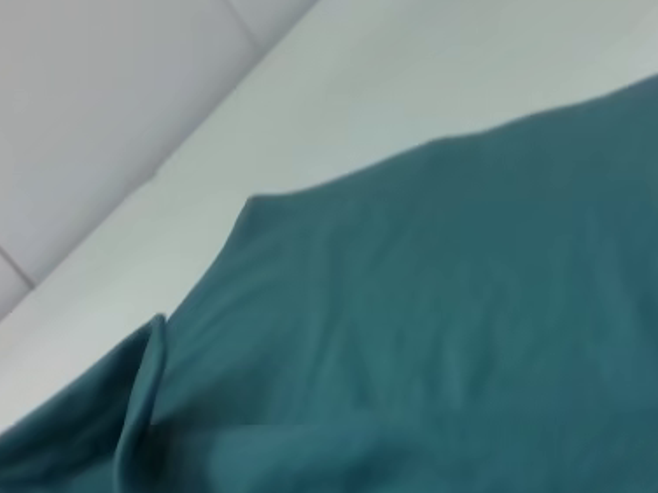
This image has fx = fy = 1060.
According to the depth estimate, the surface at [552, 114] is sixty-one centimetres from the camera.
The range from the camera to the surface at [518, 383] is forty-four centimetres.
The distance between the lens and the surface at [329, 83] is ninety-six centimetres.
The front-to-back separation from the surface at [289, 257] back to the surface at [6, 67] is thirty-eight centimetres.
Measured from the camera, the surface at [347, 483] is forty-five centimetres away.
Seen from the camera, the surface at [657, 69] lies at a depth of fifty-eight centimetres.
